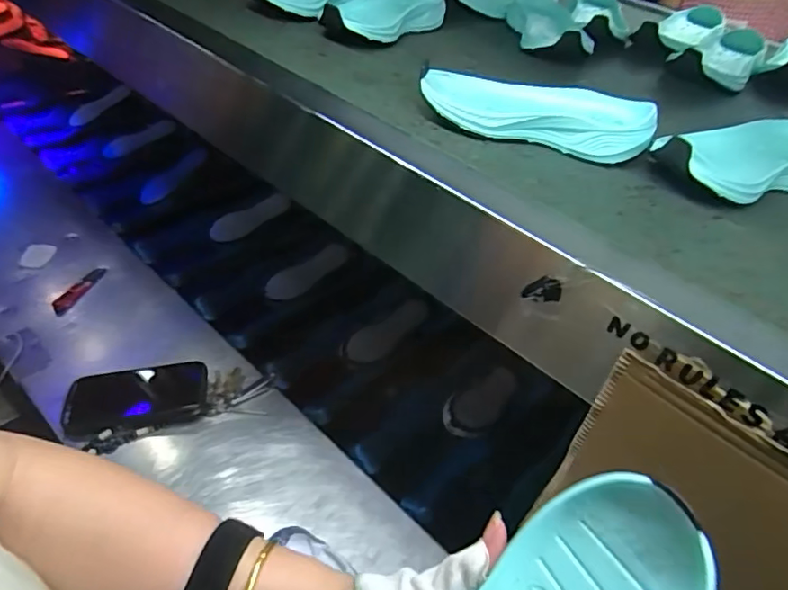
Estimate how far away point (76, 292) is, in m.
0.827
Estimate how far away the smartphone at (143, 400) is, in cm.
68.3
